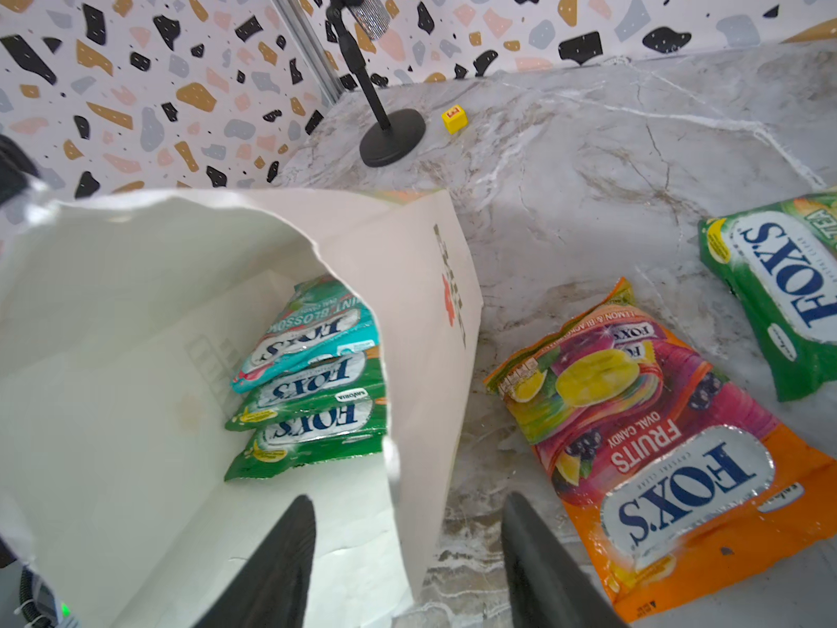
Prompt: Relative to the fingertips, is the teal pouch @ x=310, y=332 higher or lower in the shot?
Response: The teal pouch @ x=310, y=332 is higher in the shot.

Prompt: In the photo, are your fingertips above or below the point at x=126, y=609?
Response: The fingertips appear above the point at x=126, y=609 in the photo.

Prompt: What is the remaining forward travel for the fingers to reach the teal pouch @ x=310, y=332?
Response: Still 16.1 centimetres.

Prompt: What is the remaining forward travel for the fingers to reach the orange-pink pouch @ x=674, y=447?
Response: Still 9.1 centimetres.

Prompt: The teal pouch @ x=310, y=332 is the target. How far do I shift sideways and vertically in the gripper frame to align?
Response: The in-plane displacement from the gripper axis to the teal pouch @ x=310, y=332 amounts to 6.8 centimetres to the left and 4.0 centimetres down.

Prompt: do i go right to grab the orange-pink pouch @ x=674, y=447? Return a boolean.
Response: True

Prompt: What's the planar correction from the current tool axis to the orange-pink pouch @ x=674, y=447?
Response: Aligning the claw with the orange-pink pouch @ x=674, y=447 in the gripper's frame takes 16.3 centimetres to the right and 7.6 centimetres down.

